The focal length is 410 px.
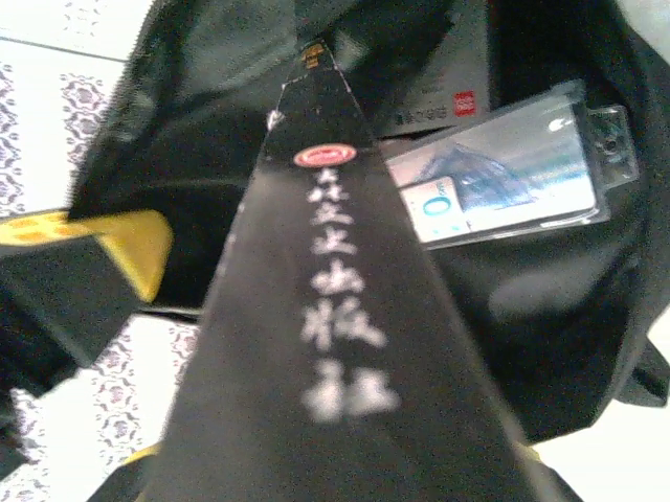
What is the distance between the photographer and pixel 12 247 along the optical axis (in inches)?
5.71

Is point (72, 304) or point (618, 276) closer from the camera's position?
point (72, 304)

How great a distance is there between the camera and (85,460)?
65.4 centimetres

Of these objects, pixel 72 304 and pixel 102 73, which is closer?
pixel 72 304

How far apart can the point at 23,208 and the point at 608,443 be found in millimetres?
821

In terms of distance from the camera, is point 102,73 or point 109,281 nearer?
point 109,281

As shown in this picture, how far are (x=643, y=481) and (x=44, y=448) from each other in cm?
75.2

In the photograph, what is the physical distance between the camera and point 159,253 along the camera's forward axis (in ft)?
0.66

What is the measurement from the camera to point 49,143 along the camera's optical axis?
0.70m

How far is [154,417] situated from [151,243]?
2.139 ft

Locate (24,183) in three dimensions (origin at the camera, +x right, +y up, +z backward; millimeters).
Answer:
(-512, 119, -671)

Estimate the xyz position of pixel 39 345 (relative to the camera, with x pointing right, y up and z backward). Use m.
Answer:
(-0.117, -0.036, -0.161)

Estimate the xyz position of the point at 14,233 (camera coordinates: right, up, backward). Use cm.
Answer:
(-12.5, 0.8, -15.8)

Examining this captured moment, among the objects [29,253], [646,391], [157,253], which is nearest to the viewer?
[29,253]

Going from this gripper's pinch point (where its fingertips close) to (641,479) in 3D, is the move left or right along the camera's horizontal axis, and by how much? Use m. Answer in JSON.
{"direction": "right", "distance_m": 0.196}

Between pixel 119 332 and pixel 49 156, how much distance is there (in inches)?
26.88

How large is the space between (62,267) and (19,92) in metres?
0.74

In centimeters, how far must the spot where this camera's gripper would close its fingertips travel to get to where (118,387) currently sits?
73.9

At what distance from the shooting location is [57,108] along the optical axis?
0.72 meters

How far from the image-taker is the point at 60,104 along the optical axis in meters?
0.72

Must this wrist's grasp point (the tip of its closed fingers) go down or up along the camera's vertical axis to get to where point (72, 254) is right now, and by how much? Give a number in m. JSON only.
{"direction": "up", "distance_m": 0.036}

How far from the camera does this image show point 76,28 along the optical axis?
2.251ft

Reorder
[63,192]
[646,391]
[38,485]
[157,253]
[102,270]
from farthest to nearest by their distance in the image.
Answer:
[63,192], [38,485], [646,391], [157,253], [102,270]

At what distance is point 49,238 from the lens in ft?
0.51

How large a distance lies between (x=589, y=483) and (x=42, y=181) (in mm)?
833

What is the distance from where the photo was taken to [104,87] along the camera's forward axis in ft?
2.52

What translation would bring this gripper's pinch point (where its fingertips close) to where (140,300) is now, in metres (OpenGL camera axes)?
(-0.088, 0.015, -0.091)
